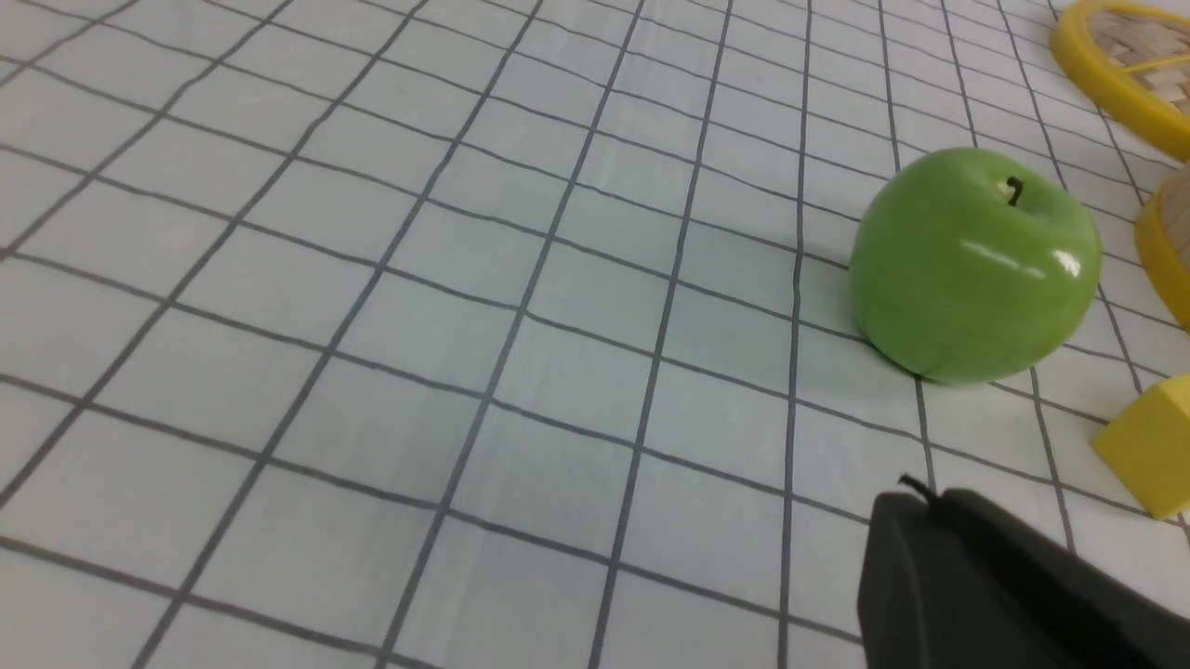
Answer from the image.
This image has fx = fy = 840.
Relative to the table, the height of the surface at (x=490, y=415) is 0 centimetres.
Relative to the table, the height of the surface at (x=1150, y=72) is 2 centimetres.
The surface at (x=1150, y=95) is 2 centimetres above the table.
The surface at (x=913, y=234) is 5 centimetres above the table.
